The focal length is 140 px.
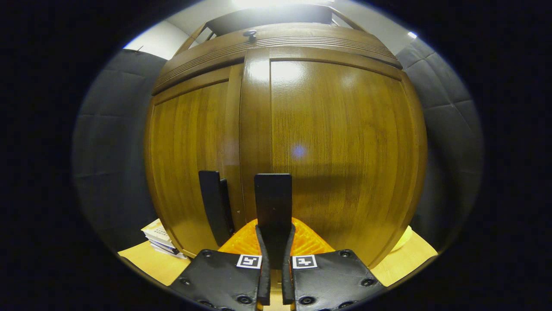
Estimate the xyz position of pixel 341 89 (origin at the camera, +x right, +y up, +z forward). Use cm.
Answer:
(7.5, 9.2, 13.2)

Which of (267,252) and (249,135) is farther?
(249,135)

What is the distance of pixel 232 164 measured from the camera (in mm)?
170

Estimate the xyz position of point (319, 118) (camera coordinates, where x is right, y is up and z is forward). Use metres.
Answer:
(0.046, 0.050, 0.141)

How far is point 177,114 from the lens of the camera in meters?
0.186

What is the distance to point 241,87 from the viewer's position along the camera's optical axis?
153 millimetres

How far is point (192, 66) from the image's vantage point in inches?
6.91

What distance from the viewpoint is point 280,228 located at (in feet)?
0.351

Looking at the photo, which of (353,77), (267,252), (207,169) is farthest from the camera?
(207,169)

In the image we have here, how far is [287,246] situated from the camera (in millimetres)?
79

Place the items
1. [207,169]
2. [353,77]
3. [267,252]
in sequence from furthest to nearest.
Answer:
[207,169] > [353,77] > [267,252]

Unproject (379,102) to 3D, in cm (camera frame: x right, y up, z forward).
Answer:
(12.9, 8.0, 12.6)

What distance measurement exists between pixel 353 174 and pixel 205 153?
0.644 feet

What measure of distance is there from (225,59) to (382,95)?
24.4 cm

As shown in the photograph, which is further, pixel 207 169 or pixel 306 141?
pixel 207 169

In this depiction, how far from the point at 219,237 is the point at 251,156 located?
0.438ft

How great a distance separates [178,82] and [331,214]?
1.197 feet

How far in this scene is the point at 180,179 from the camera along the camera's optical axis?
0.633ft

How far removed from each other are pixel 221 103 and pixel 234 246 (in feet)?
0.627

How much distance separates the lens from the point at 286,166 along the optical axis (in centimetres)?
15.0

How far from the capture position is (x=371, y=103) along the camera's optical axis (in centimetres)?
12.8

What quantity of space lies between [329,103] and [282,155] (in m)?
0.086

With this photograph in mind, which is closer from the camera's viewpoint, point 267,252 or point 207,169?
point 267,252
